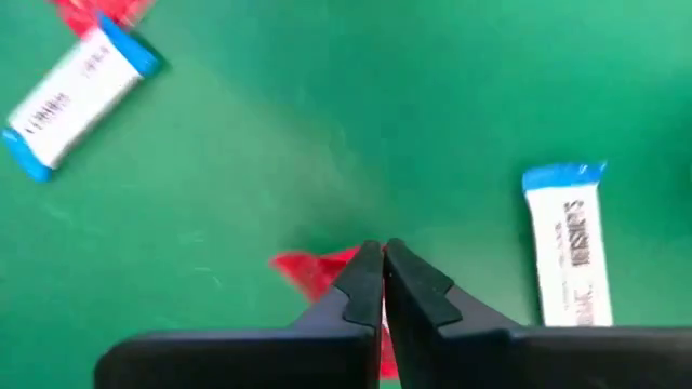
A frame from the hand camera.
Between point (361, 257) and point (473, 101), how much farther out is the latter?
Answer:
~78 millimetres
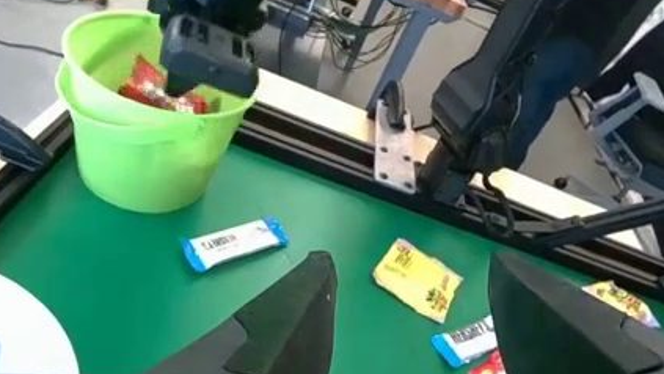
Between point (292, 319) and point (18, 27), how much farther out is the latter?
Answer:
~1993 millimetres
